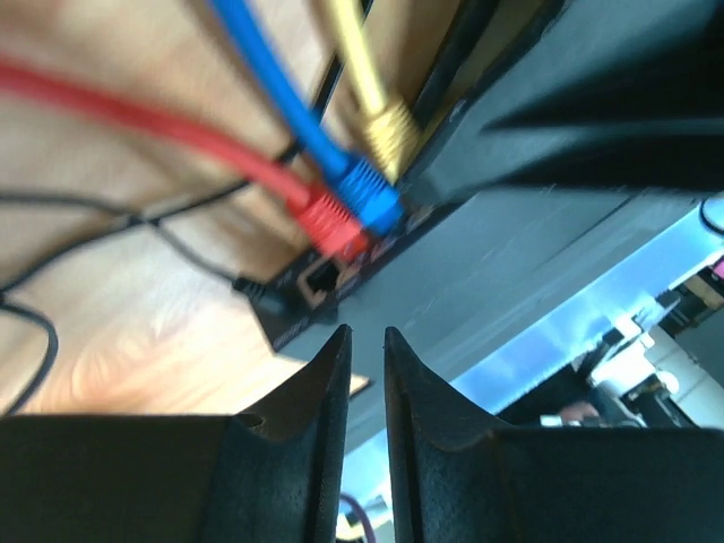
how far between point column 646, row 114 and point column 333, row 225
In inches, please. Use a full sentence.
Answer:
The distance of point column 646, row 114 from point column 333, row 225 is about 3.0 in.
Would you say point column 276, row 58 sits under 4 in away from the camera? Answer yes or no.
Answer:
Yes
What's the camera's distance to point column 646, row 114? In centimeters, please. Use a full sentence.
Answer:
Relative to the camera, point column 646, row 114 sits at a depth of 8.3 cm.
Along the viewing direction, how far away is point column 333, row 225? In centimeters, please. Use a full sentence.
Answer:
From the lens, point column 333, row 225 is about 12.5 cm away.
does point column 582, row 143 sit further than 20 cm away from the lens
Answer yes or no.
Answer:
No
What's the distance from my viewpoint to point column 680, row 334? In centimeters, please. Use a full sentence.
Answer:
The camera sees point column 680, row 334 at a depth of 394.0 cm.
